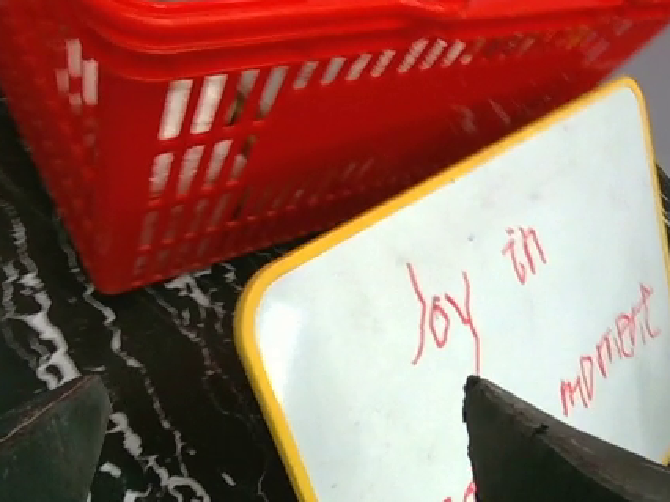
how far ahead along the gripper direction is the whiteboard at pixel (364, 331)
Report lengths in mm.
83 millimeters
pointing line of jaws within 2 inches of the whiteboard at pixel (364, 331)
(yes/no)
no
